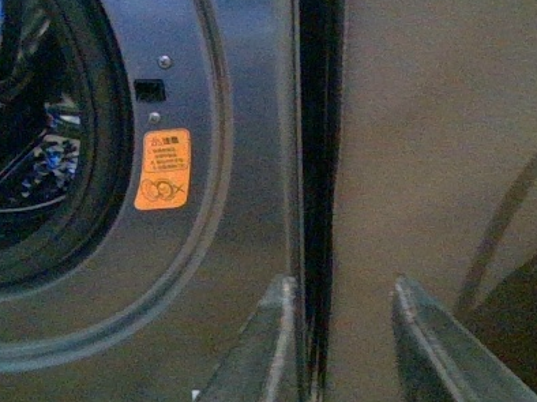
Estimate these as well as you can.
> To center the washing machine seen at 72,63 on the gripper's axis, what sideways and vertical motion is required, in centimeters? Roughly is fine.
Left by 14 centimeters / down by 4 centimeters.
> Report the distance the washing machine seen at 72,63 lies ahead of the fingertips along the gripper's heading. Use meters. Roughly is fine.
Around 0.24 meters.
